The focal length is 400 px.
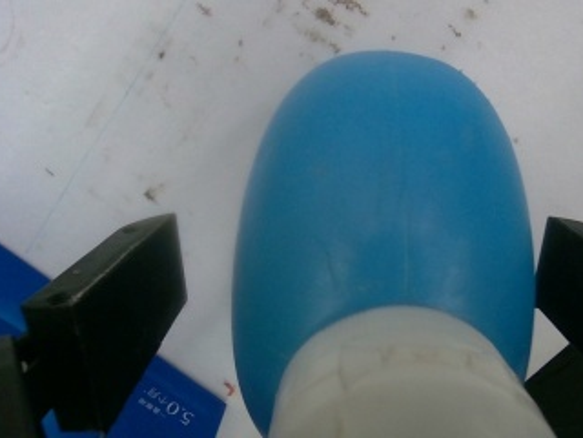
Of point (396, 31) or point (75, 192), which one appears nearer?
point (396, 31)

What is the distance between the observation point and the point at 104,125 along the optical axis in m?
0.22

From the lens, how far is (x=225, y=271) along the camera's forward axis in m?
0.24

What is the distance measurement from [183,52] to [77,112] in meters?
0.07

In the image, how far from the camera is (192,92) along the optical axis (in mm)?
213

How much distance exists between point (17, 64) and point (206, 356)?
19.7 cm

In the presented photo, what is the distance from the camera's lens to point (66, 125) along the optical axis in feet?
0.73

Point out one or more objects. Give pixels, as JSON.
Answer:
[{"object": "blue bottle", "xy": [383, 210]}]

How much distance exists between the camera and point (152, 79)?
0.21m

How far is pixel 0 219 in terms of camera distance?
242 millimetres

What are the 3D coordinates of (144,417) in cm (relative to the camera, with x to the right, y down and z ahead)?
(-8.0, 10.9, 22.1)

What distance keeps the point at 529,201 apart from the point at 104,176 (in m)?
0.24

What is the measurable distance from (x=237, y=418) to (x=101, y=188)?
17.4 cm

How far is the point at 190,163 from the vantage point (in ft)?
0.73

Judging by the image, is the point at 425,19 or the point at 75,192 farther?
the point at 75,192

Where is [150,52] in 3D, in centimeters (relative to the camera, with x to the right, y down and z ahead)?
(-7.3, -8.7, 20.9)

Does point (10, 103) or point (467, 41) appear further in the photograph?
point (10, 103)

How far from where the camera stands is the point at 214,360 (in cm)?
25.8
